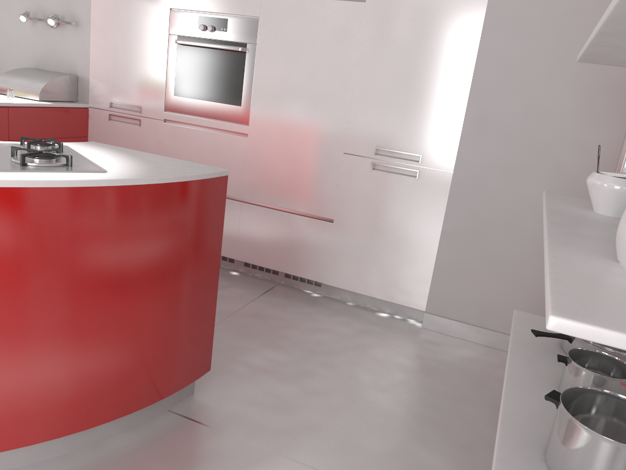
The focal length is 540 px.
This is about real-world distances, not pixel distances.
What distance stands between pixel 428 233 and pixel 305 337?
2.81 feet

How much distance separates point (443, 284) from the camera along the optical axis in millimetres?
2911

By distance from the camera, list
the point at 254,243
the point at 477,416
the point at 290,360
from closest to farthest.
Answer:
the point at 477,416 < the point at 290,360 < the point at 254,243

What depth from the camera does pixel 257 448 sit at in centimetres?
183

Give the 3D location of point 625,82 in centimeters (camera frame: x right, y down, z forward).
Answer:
(139, -68, 241)

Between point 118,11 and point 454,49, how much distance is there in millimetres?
2070

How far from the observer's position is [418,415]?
2.16 meters

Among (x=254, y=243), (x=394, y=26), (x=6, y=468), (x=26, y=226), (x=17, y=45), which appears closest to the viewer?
(x=26, y=226)

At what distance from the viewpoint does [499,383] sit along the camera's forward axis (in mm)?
2496

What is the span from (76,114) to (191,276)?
220 cm

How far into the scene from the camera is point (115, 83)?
11.4 ft

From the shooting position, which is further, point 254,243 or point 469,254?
point 254,243

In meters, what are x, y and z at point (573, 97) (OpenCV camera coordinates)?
(1.20, -0.63, 2.50)

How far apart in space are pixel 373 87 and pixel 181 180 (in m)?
1.49

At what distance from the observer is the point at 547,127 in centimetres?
257

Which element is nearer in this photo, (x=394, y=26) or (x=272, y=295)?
(x=394, y=26)

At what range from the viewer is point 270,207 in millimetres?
3230

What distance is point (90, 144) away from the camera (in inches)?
79.1

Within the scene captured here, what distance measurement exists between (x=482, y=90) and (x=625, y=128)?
66 cm

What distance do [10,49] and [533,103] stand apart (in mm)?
3408

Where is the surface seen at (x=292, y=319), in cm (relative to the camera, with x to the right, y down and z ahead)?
(-11, 45, 286)

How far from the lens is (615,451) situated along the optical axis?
1138mm

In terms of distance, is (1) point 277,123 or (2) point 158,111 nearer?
(1) point 277,123
